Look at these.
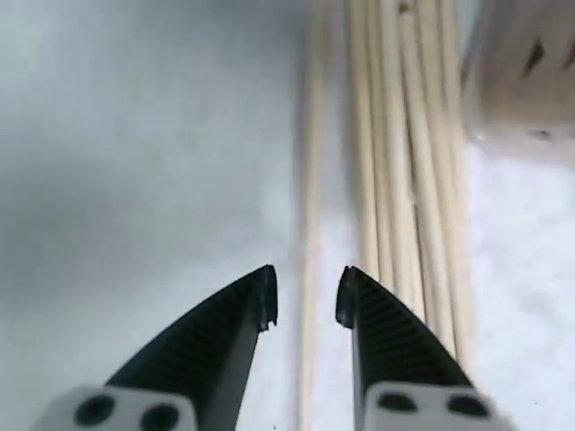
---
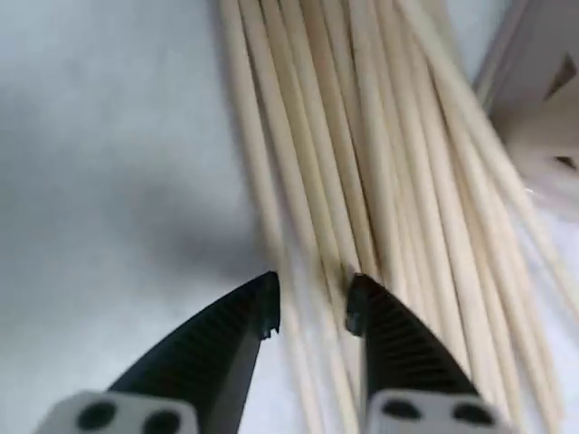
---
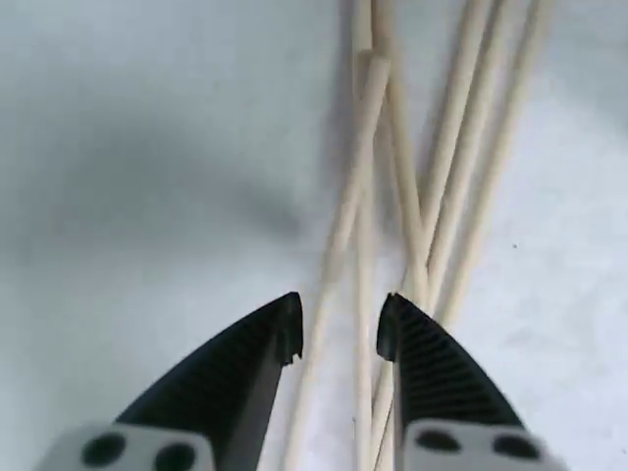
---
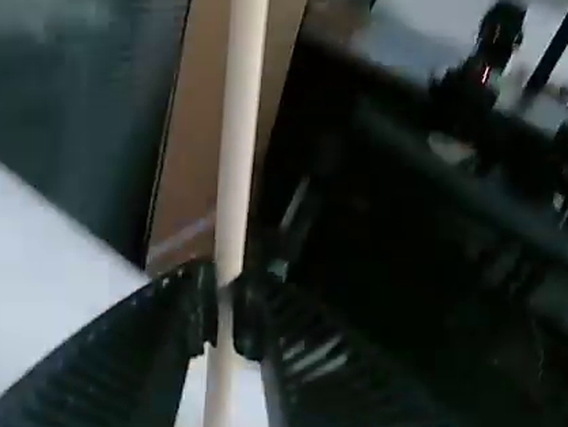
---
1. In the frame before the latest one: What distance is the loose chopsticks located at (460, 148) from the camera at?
About 14.0 centimetres
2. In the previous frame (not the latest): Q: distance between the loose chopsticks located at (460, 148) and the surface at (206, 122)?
About 7.9 centimetres
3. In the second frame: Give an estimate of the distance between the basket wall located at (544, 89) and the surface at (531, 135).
About 1.2 centimetres
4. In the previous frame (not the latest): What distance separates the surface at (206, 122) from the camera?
About 13.5 centimetres
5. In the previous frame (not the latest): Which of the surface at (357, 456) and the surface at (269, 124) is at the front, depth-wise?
The surface at (269, 124)
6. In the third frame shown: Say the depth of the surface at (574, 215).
About 14.6 centimetres
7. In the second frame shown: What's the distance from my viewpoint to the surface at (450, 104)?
About 12.6 centimetres
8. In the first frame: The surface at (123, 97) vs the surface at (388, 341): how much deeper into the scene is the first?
About 3.7 centimetres
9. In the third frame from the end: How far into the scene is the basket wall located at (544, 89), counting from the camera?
About 10.7 centimetres
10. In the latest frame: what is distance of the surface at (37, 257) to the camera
About 50.1 centimetres
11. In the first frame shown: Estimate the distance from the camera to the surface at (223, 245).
About 14.5 centimetres
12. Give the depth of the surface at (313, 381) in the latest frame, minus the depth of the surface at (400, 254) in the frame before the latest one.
-5.1 centimetres
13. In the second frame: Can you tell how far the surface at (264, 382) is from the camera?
About 13.9 centimetres
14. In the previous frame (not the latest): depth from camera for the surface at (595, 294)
About 15.3 centimetres
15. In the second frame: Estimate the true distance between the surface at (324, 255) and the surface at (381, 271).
About 2.1 centimetres
